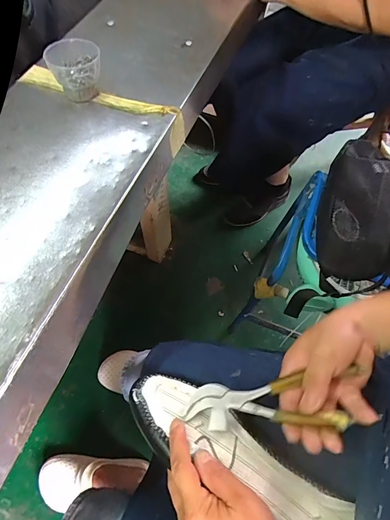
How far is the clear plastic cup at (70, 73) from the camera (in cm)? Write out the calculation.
Edges: (76, 38), (76, 103)
True size: about 8.2 cm
Size in pixels = 103 - 38 = 65 px
Focal length: about 330 px
Distance from the camera = focal length * true size / size in pixels = 330 * 8.2 / 65 = 41.6 cm
